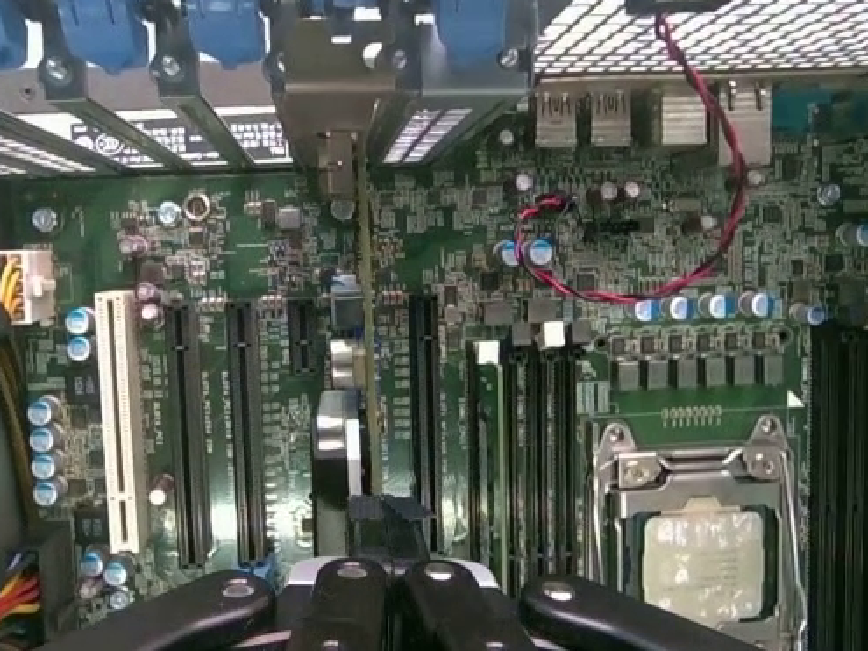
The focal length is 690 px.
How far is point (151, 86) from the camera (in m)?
0.13
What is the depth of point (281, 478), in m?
0.24
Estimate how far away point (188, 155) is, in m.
0.21
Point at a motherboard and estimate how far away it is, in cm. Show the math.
Position in the image: (244, 318)
Edge pixels: (25, 358), (815, 391)
Apparent size = sqrt((815 - 25)^2 + (391 - 358)^2) = 791 px
True size: about 27.7 cm
Distance = focal length * true size / apparent size = 690 * 27.7 / 791 = 24.2 cm
